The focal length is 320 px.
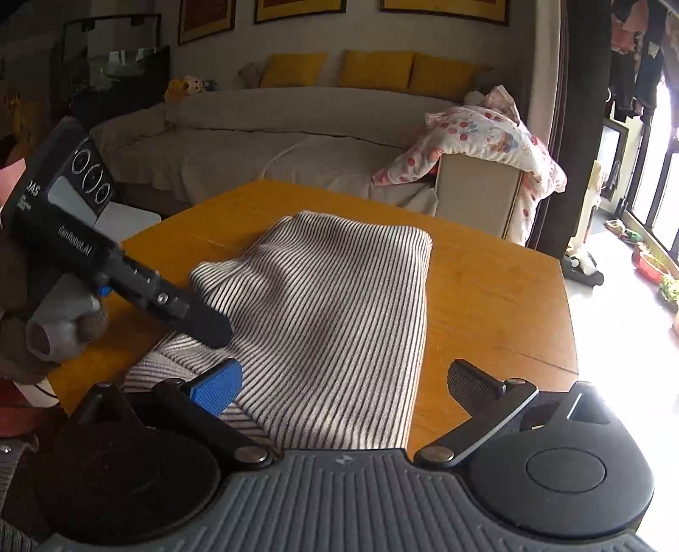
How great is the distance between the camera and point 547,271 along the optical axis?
0.416 metres

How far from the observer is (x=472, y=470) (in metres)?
0.048

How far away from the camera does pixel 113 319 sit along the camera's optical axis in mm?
254

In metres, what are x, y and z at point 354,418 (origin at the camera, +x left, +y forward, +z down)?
(-0.007, 0.180, 0.079)

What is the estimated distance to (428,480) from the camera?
0.153ft

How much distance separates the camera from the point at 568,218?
1.147m

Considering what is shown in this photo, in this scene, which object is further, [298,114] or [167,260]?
[298,114]

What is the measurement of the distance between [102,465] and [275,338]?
19.1 cm

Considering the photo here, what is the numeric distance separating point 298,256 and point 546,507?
295 mm

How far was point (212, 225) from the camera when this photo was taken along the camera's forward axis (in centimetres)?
43.2

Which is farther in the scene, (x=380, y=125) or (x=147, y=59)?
(x=147, y=59)

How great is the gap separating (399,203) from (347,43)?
124.9 centimetres

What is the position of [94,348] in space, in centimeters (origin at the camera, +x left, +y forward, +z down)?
(22.8, 22.0, 5.6)

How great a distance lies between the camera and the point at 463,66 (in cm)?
119.9

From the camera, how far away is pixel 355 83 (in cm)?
144.8

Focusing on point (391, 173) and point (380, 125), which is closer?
point (391, 173)

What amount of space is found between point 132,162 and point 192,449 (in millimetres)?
1931

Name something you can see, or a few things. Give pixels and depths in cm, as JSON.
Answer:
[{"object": "brown-and-cream striped knit garment", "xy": [335, 306], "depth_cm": 26.0}, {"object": "orange wooden table", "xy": [488, 297], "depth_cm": 34.1}]
